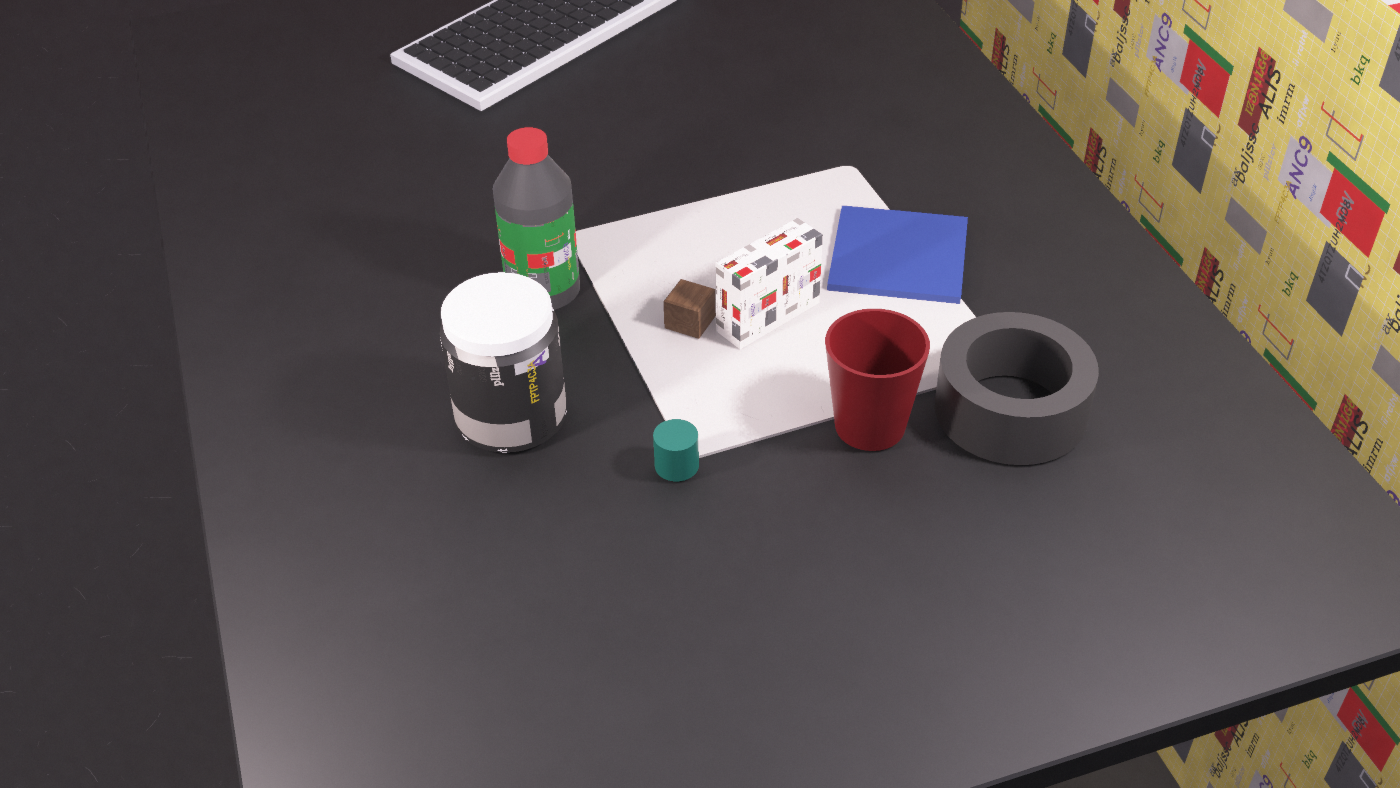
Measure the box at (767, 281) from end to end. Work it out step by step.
Real span: about 9.6 cm
Endpoints: (716, 312), (821, 250)
Span in the image = sqrt((821 - 716)^2 + (312 - 250)^2) = 122 px
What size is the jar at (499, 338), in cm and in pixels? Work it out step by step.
Real span: about 12.8 cm
Endpoints: (492, 273), (512, 451)
Span in the image = sqrt((512 - 492)^2 + (451 - 273)^2) = 179 px
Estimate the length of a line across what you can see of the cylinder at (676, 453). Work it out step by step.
Real span: about 4.3 cm
Endpoints: (676, 419), (676, 480)
Span in the image = 480 - 419 = 61 px
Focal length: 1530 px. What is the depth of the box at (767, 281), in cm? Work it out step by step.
Distance from the camera = focal length * real span / span in the image = 1530 * 9.6 / 122 = 120.4 cm
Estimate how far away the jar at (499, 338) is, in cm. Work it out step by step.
Distance from the camera = focal length * real span / span in the image = 1530 * 12.8 / 179 = 109.4 cm
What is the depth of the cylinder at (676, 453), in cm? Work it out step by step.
Distance from the camera = focal length * real span / span in the image = 1530 * 4.3 / 61 = 107.9 cm
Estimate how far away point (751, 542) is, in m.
1.05
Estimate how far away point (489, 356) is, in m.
1.05
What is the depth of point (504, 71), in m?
1.46
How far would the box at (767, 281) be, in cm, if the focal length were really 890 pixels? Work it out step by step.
Distance from the camera = focal length * real span / span in the image = 890 * 9.6 / 122 = 70.0 cm
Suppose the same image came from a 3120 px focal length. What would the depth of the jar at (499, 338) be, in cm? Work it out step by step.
Distance from the camera = focal length * real span / span in the image = 3120 * 12.8 / 179 = 223.1 cm
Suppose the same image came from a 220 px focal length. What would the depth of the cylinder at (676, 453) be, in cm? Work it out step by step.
Distance from the camera = focal length * real span / span in the image = 220 * 4.3 / 61 = 15.5 cm
